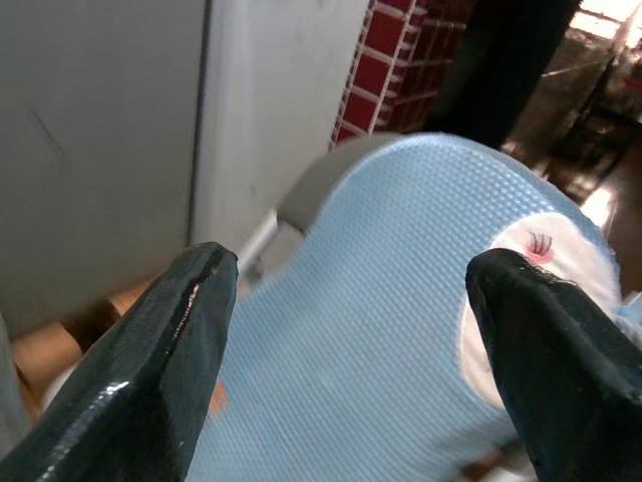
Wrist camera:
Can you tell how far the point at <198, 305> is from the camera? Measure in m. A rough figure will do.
0.07 m
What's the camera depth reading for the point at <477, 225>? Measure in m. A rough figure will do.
0.38 m
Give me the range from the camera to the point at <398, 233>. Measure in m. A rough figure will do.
0.41 m
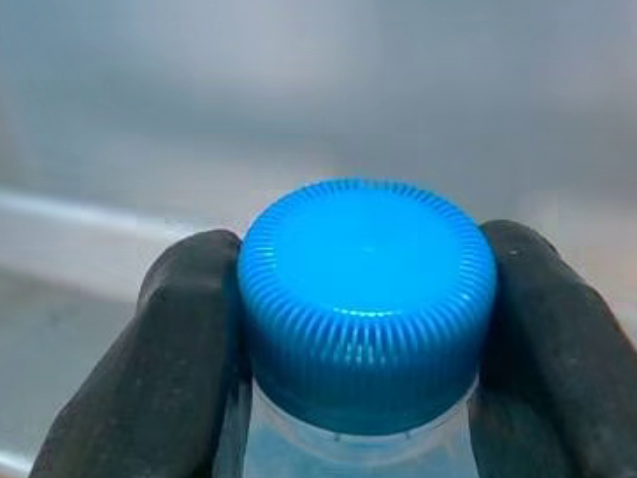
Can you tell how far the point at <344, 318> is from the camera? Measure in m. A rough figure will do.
0.07 m
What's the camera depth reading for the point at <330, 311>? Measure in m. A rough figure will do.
0.08 m
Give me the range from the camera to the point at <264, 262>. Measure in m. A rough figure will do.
0.08 m
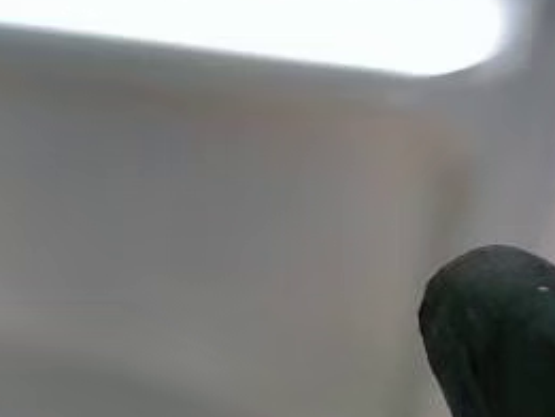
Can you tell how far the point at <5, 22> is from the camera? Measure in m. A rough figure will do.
0.22 m
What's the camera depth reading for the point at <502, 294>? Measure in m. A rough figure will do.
0.09 m
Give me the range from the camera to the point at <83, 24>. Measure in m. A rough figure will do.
0.22 m
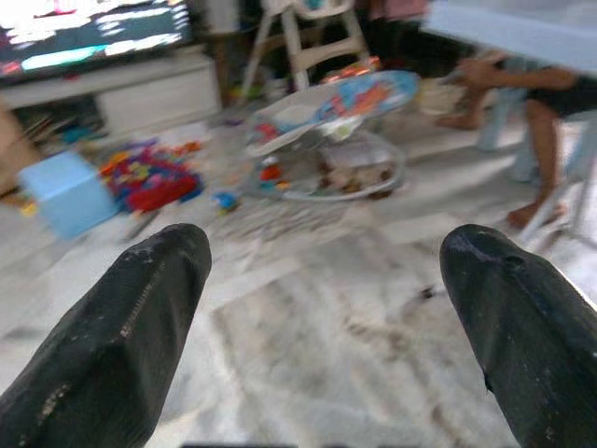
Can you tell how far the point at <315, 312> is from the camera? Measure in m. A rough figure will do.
1.06 m
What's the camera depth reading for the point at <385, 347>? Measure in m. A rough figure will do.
0.97 m
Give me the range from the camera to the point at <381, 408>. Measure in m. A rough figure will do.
0.86 m
